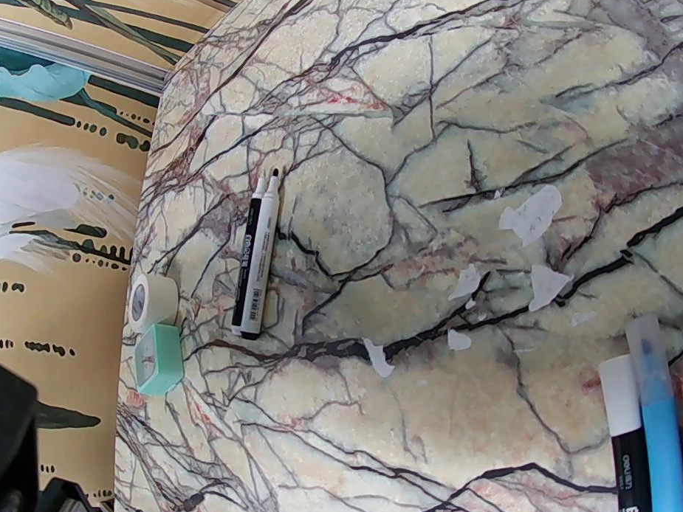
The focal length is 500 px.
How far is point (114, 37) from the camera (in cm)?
70.6
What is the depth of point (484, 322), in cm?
23.4
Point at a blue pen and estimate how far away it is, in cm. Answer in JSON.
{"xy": [659, 409], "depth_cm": 14.3}
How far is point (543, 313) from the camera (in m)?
0.208
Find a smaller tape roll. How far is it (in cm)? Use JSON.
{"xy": [153, 293], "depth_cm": 51.6}
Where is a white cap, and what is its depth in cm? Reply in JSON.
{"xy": [619, 388], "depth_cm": 16.0}
